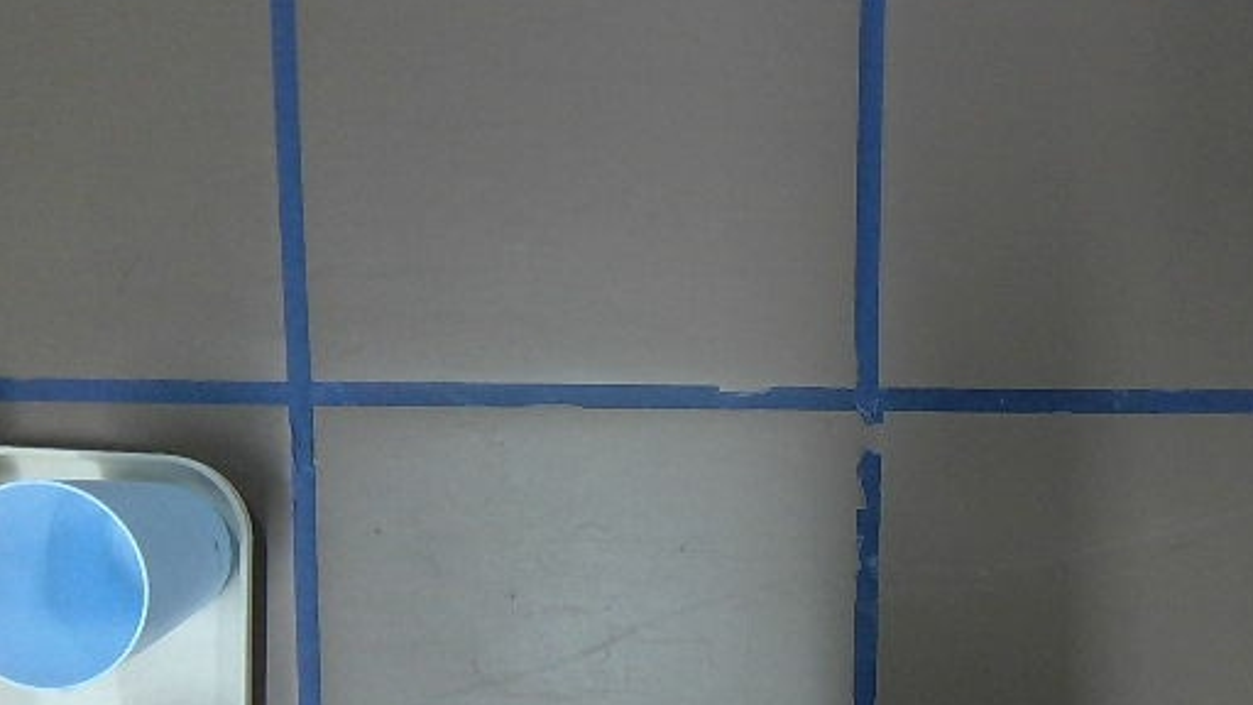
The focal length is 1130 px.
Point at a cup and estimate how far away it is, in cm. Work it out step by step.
Position in the image: (106, 564)
Opposite edges: (115, 481), (115, 667)
Apparent size = 667 − 481 = 186 px
Real size ≈ 7.0 cm
Depth = focal length × real size / apparent size = 1130 × 7.0 / 186 = 42.5 cm
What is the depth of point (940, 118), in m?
0.467
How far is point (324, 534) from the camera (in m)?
0.489
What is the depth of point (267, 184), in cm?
47.3
